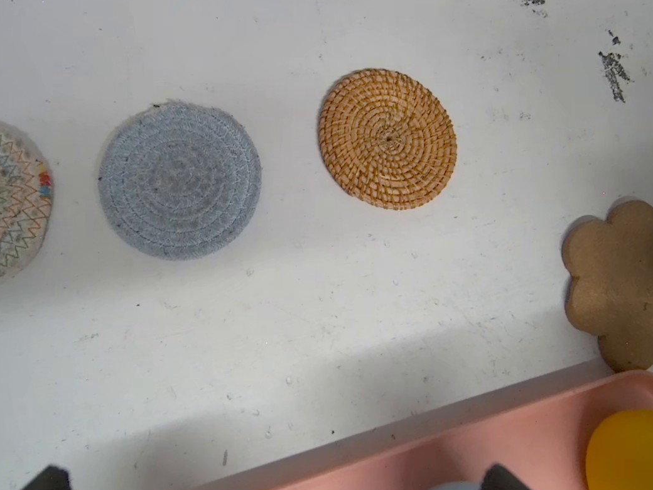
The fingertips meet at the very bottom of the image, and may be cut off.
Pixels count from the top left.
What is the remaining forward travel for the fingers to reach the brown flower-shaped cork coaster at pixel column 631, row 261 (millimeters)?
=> 218
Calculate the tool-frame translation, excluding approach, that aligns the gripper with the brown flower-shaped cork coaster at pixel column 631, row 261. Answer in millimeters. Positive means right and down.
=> (274, 68)
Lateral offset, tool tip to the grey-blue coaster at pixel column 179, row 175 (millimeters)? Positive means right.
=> -61
